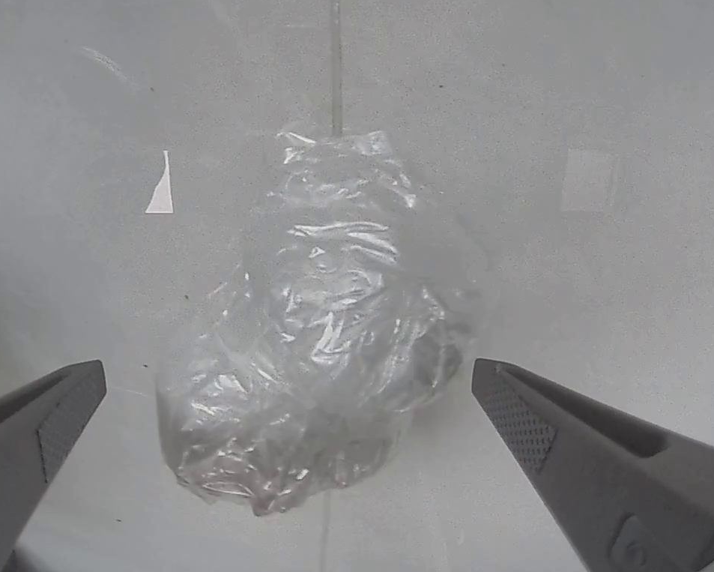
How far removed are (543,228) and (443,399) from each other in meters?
0.089

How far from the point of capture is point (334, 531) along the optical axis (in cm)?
23.4

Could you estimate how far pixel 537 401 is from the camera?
83mm

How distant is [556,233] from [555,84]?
59 millimetres

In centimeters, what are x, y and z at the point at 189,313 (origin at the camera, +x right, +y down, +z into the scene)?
(-6.9, 1.4, 15.7)

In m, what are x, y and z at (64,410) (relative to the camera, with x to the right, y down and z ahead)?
(-0.058, 0.030, 0.067)

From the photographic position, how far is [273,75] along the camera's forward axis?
11.6 cm

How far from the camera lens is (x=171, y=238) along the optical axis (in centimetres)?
14.1

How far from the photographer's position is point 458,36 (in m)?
0.116

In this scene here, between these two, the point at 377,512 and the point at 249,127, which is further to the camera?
the point at 377,512

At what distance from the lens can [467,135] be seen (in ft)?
0.438

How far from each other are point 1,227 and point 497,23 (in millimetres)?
227

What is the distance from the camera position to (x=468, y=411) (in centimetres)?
19.4

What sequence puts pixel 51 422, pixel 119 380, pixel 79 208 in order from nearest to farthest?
pixel 51 422, pixel 79 208, pixel 119 380

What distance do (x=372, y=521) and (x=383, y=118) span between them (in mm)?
225

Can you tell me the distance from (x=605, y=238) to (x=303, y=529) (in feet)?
0.744

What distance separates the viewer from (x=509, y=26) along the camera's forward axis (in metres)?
0.116

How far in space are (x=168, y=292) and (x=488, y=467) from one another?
19.1cm

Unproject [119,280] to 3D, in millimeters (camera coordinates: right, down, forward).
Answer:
(-99, 2, 148)

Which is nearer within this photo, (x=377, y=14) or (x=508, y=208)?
(x=377, y=14)

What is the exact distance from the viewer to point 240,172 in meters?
0.131

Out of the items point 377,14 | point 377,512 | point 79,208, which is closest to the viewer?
point 377,14
